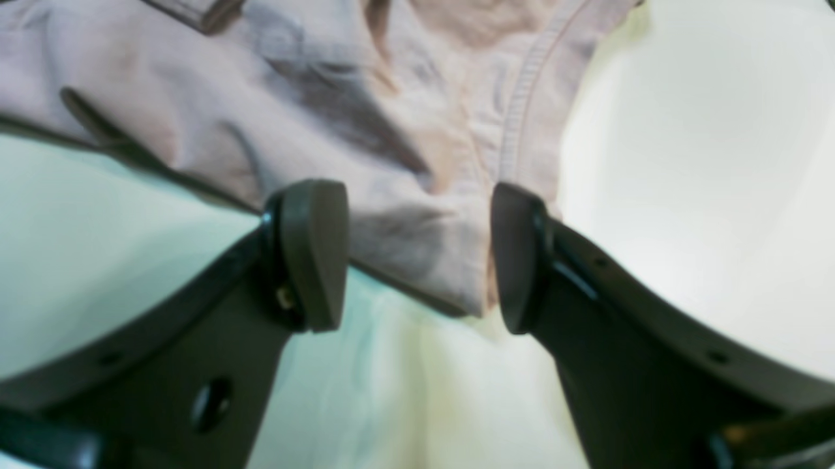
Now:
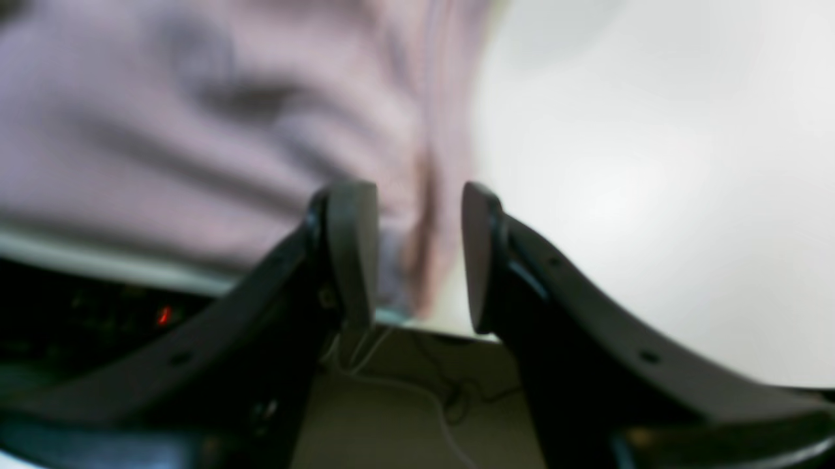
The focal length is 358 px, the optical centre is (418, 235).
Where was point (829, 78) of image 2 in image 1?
out of view
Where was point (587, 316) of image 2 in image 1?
on the gripper
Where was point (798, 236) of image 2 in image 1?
out of view
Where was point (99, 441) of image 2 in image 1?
on the gripper
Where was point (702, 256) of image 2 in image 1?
out of view
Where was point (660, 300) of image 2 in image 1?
out of view
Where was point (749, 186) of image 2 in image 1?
out of view
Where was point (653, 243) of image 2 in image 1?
out of view
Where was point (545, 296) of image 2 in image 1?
on the gripper
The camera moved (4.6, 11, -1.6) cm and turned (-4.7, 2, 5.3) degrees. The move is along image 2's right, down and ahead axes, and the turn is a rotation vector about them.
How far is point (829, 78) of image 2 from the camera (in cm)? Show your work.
Same point in image 1: out of view, so can't triangulate
Depth by eye ≈ 19.3 cm
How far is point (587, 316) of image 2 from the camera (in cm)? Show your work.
Same point in image 1: it moves with the camera, so can't triangulate
Depth by eye ≈ 6.3 cm
